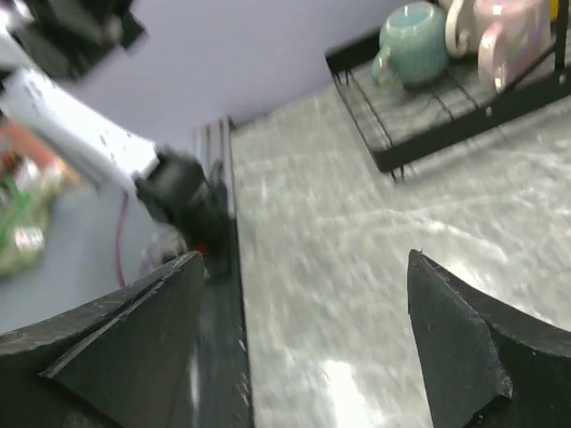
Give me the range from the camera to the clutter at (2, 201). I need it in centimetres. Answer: It's roughly 94.7 cm from the lens.
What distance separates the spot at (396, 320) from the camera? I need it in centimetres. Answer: I'd estimate 44.9 cm.
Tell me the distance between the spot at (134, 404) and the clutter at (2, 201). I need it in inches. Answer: Roughly 40.3 in in a straight line.
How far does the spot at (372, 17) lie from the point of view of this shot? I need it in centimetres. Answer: It's roughly 75.4 cm from the lens.
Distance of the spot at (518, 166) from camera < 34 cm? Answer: No.
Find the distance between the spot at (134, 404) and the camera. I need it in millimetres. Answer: Looks like 97 mm.
